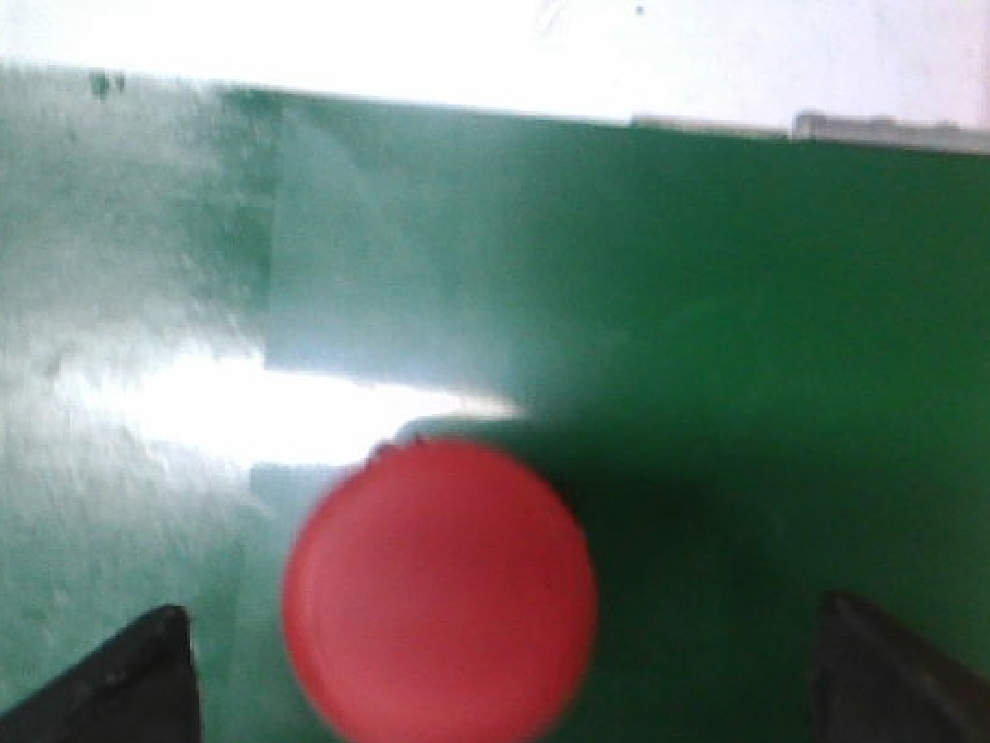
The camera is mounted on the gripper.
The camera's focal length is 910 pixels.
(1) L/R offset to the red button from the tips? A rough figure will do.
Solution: Left 1cm.
